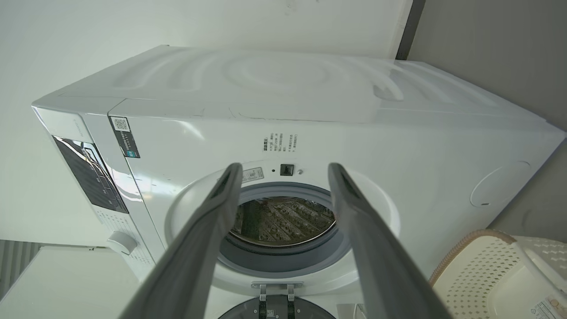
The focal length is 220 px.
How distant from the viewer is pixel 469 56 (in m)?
0.544

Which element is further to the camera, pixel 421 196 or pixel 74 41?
pixel 74 41

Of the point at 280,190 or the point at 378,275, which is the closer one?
the point at 378,275

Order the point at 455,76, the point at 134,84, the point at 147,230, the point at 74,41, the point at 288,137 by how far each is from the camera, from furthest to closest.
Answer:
the point at 74,41 → the point at 455,76 → the point at 147,230 → the point at 134,84 → the point at 288,137

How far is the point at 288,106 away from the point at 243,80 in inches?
5.85

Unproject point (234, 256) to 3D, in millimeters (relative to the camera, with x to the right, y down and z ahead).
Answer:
(-123, 251, 547)

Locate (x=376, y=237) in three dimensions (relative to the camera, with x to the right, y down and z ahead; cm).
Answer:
(3.1, 2.6, 7.0)

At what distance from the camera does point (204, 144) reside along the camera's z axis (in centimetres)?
30.6

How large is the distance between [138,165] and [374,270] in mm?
361

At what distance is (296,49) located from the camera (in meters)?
0.790

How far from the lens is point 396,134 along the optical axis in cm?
31.2

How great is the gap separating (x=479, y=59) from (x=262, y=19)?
2.095ft

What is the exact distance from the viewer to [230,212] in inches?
3.60

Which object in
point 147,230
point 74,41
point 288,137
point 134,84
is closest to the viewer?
point 288,137

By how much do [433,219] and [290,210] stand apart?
520mm

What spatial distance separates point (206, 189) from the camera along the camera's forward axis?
381 mm

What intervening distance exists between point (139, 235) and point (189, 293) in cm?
47.7

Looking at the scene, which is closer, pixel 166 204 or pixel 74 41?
pixel 166 204

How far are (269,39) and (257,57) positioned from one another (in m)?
0.196

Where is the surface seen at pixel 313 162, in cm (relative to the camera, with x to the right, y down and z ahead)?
(5.1, 0.8, 35.3)

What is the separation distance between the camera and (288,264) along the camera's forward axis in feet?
1.928

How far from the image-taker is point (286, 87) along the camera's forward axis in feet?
1.327

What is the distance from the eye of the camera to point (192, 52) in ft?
1.939
